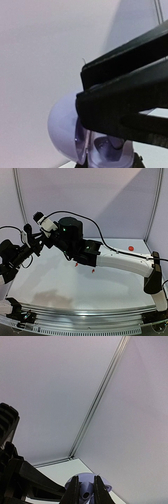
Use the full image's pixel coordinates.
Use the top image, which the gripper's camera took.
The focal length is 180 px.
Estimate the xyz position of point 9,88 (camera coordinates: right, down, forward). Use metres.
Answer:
(-0.235, 0.018, 0.542)

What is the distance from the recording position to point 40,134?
60.7cm

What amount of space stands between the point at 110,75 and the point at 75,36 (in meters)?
0.590

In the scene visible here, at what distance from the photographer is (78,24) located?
63.7cm

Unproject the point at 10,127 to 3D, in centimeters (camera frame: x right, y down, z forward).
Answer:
(-24.3, 14.6, 55.3)

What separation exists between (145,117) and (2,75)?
1.782 ft

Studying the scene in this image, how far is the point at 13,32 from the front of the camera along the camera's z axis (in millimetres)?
527

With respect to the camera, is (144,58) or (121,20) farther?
(121,20)

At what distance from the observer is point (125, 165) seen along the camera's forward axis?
69 mm

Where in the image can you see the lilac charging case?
[106,159]

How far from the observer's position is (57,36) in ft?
1.977

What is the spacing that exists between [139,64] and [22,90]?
54.4 cm

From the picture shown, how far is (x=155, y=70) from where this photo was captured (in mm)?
46

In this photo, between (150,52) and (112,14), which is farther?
(112,14)

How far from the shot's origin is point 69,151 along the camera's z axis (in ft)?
0.227

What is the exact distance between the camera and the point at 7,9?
19.87 inches

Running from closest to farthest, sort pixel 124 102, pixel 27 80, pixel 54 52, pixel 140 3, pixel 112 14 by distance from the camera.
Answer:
pixel 124 102
pixel 27 80
pixel 54 52
pixel 112 14
pixel 140 3

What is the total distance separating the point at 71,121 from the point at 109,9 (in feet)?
2.345
